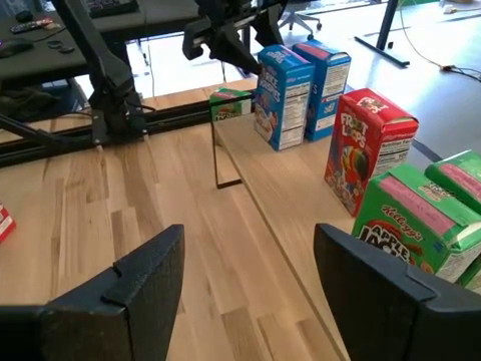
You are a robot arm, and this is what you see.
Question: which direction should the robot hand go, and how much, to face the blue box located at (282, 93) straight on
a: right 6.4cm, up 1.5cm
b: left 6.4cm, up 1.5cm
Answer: a

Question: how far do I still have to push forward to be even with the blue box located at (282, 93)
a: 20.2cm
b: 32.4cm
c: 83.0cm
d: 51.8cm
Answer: b

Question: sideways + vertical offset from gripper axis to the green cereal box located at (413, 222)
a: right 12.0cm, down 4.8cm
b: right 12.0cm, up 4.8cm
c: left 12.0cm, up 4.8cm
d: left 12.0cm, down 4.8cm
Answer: a

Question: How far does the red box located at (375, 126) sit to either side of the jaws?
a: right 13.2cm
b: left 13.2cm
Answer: a

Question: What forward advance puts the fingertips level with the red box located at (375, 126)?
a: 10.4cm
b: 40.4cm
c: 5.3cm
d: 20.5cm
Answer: d

